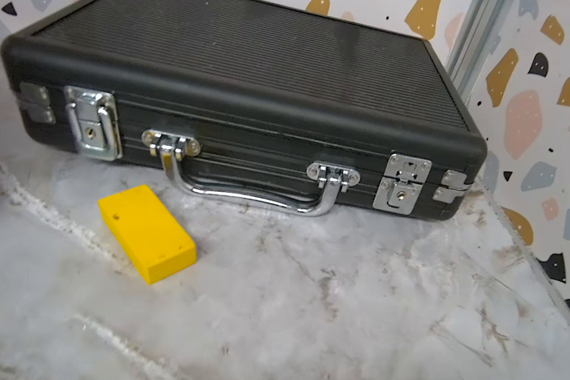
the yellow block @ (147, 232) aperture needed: 3.2cm
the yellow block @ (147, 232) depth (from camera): 21.0cm
